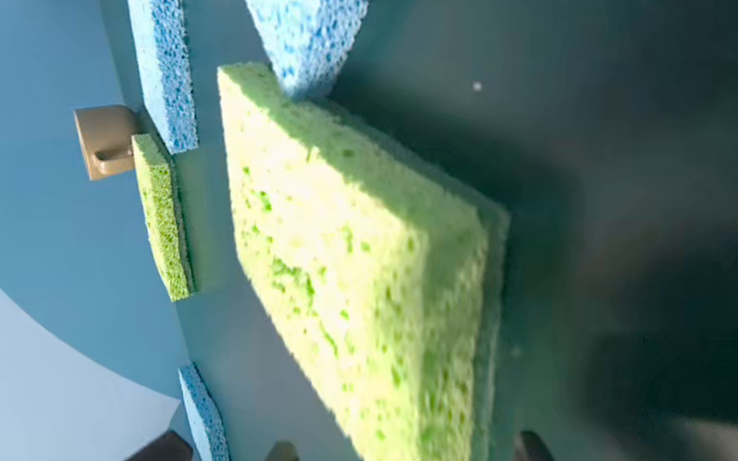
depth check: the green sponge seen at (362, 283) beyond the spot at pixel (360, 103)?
no
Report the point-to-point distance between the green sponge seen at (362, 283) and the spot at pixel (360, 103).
51 millimetres
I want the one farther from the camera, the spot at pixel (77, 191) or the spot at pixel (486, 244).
the spot at pixel (77, 191)
